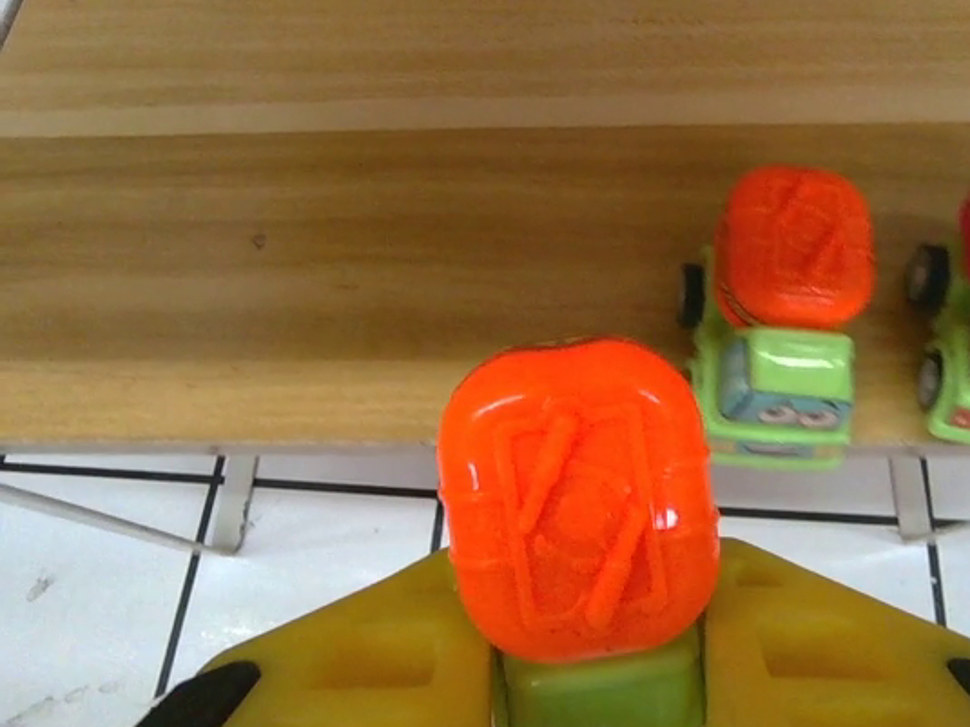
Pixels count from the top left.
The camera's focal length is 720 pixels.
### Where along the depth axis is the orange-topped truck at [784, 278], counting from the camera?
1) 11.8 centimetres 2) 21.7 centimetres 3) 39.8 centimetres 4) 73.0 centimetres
1

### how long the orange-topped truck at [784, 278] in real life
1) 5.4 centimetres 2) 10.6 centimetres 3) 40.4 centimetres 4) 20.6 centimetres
1

